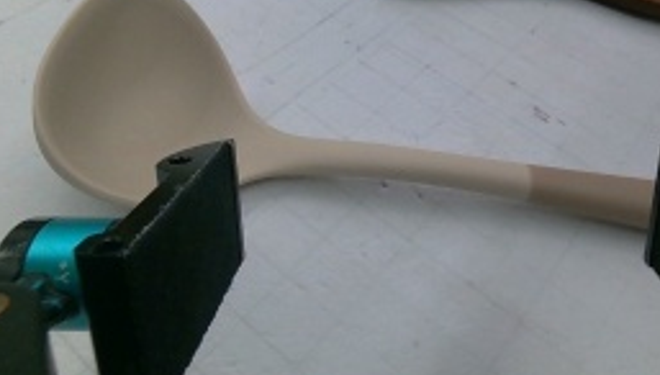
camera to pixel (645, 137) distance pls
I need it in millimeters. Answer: 235
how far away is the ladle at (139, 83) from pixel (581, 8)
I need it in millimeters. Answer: 228
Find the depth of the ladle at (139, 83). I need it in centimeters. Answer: 20.6
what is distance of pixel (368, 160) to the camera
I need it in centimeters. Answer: 20.7
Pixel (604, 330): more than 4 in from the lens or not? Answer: Yes.
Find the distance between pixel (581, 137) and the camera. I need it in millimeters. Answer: 234
